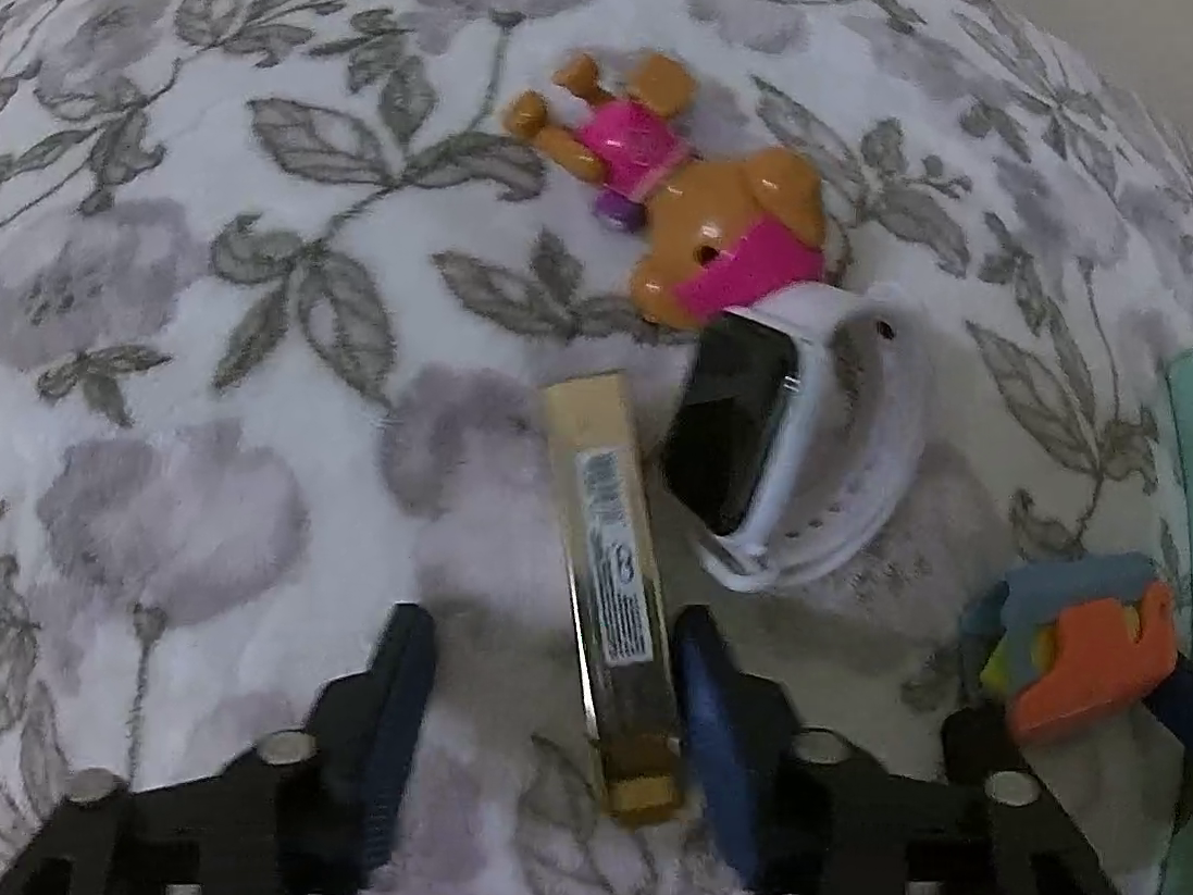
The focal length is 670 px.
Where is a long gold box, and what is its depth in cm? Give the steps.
Location: (614, 575)
Endpoints: (570, 606), (661, 593)
Apparent size = √((661 - 570)² + (606 - 593)²) = 92 px
Physical size ≈ 1.5 cm
Depth = focal length × physical size / apparent size = 670 × 1.5 / 92 = 10.9 cm
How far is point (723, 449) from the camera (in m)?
0.109
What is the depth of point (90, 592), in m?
0.118
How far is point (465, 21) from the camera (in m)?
0.175
